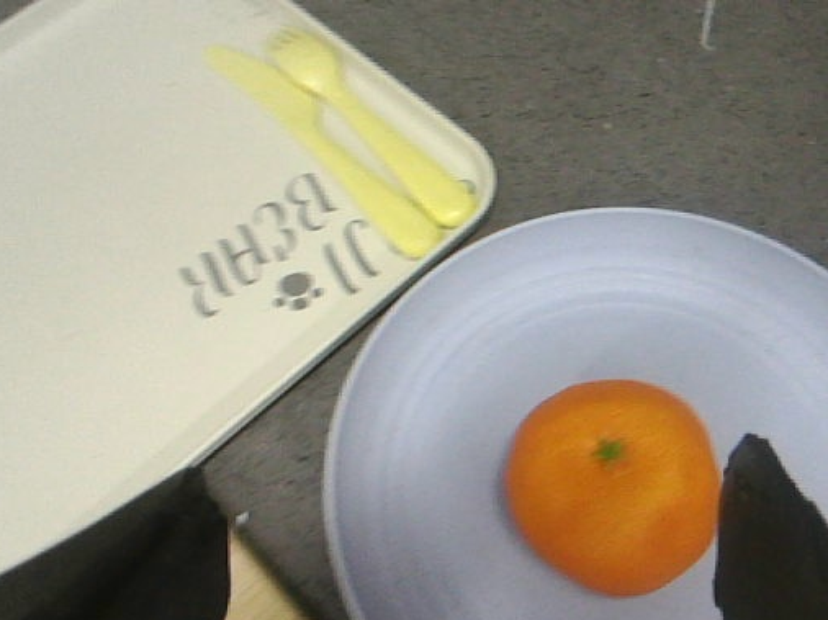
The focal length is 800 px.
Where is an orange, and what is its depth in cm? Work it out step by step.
Position in the image: (611, 473)
Edge pixels: (583, 384), (643, 593)
Size in the image = √((643 − 583)² + (593 − 384)²) = 217 px
True size ≈ 6.9 cm
Distance from the camera = focal length × true size ÷ size in the image = 800 × 6.9 ÷ 217 = 25.4 cm
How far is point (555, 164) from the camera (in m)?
0.378
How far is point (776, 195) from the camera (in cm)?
36.4
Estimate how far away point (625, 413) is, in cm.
25.8
